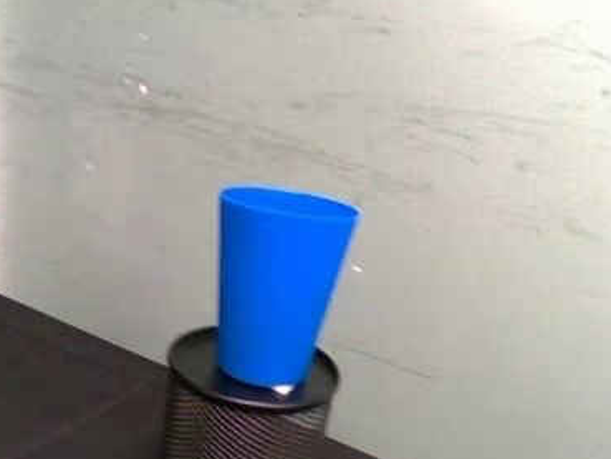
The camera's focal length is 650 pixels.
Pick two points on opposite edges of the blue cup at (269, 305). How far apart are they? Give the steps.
Physical size ~ 9.9 cm
Endpoints: (253, 386), (292, 191)
Apparent size = sqrt((292 - 253)**2 + (386 - 191)**2) = 199 px
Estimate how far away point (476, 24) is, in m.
0.576
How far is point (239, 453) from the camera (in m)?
0.289
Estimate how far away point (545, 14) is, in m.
0.544
